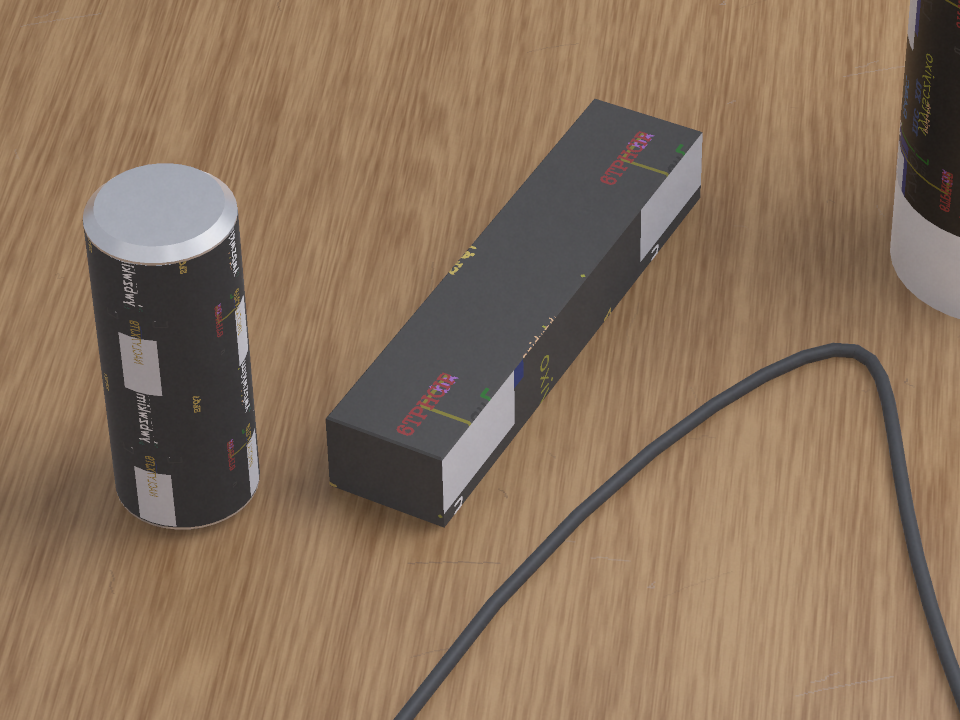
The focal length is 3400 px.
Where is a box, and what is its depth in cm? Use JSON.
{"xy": [513, 313], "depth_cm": 126.9}
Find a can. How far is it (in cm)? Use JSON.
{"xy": [173, 344], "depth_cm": 117.1}
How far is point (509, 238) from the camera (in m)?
1.30
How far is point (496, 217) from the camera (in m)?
1.31
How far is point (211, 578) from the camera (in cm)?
121.7
